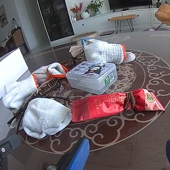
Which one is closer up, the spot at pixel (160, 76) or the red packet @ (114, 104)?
The red packet @ (114, 104).
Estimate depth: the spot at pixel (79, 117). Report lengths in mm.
159mm.
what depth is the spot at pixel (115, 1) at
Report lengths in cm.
253.4cm.
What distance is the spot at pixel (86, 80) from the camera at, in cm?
25.1cm.
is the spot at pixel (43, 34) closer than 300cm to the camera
No.
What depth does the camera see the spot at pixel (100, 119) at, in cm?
19.8cm.
